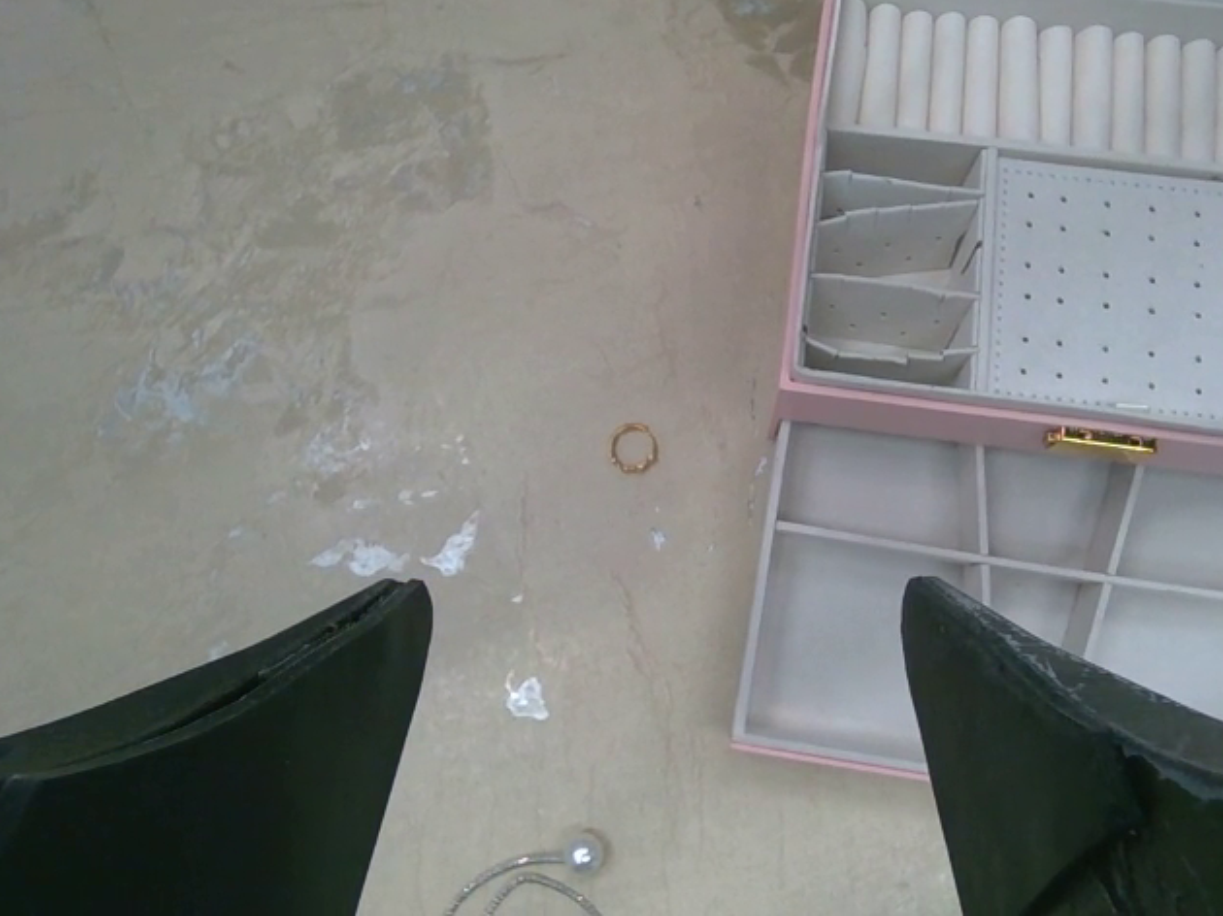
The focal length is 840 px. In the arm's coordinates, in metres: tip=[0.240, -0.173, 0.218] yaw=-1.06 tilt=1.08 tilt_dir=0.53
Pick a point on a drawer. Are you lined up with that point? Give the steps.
Drawer: at (1154, 565)
Spot straight below the gripper: (698, 640)
Error right in the image ≈ 0.189 m
Error up in the image ≈ 0.030 m
Image right, in the arm's axes = (cos(yaw), sin(yaw)) = (cos(-1.06), sin(-1.06)) = (0.489, -0.872)
Image up, in the arm's axes = (-sin(yaw), cos(yaw)) = (0.872, 0.489)
Move = error right × image right + error up × image up = 0.189 × (0.489, -0.872) + 0.030 × (0.872, 0.489) = (0.119, -0.150) m
Goal = tip + move = (0.240, -0.173) + (0.119, -0.150) = (0.359, -0.323) m
Length of the move = √(0.119² + (-0.150)²) = 0.191 m
Lined up (within 0.02 m)? 0.191 ≥ 0.02, so no
